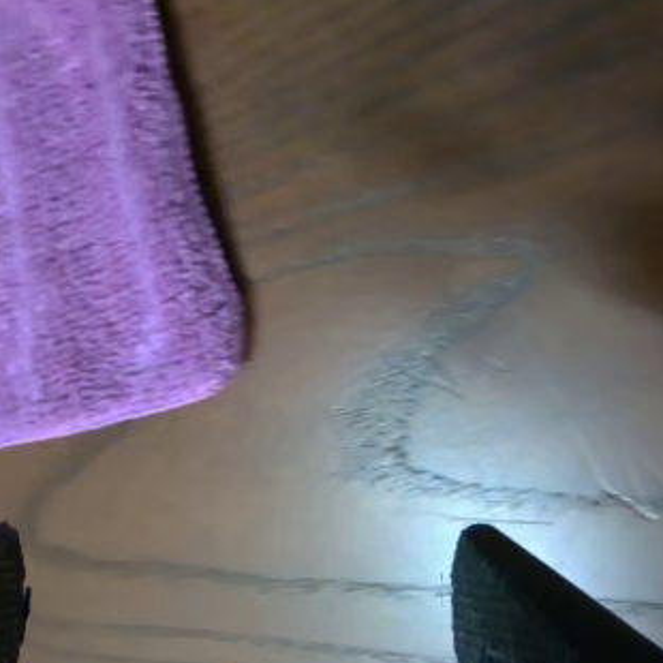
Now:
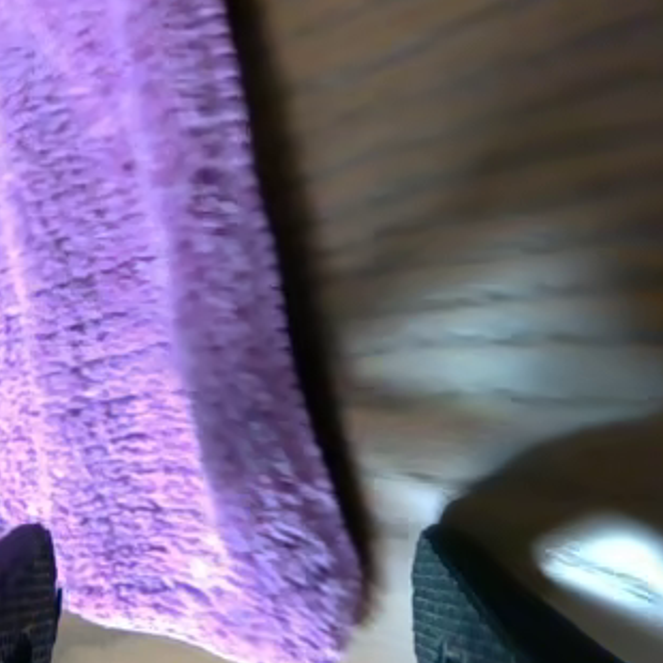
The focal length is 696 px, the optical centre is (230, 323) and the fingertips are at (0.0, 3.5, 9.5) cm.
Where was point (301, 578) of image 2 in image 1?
[207, 309]
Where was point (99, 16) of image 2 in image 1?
out of view
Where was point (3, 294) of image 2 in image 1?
out of view
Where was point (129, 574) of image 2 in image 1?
[90, 378]
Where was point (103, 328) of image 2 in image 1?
[72, 197]
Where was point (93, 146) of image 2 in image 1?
[66, 76]
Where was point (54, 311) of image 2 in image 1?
[38, 188]
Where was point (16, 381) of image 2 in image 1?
[1, 263]
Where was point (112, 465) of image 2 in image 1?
[77, 296]
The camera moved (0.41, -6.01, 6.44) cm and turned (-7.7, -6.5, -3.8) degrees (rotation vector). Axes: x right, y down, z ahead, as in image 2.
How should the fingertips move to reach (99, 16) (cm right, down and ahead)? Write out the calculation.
In image 1: out of view, so can't triangulate
Depth: about 10.4 cm
Right of the camera = (x - centre x) * depth / focal length = (99 - 230) * 10.4 / 696 = -2.0 cm
Down from the camera = (y - centre y) * depth / focal length = (16 - 323) * 10.4 / 696 = -4.6 cm
Offset = (right, down, depth) - fingertips = (-2.0, -4.6, 10.4) - (0.0, 3.5, 9.5) = (-2.0, -8.1, 0.9) cm
Is that point where the fingertips would close? no
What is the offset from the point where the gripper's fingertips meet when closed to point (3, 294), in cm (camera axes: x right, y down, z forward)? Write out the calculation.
In image 1: out of view, so can't triangulate
Depth: about 14.4 cm
Right of the camera = (x - centre x) * depth / focal length = (3 - 230) * 14.4 / 696 = -4.7 cm
Down from the camera = (y - centre y) * depth / focal length = (294 - 323) * 14.4 / 696 = -0.6 cm
Offset = (right, down, depth) - fingertips = (-4.7, -0.6, 14.4) - (0.0, 3.5, 9.5) = (-4.7, -4.1, 4.9) cm
Is that point where the fingertips would close? no
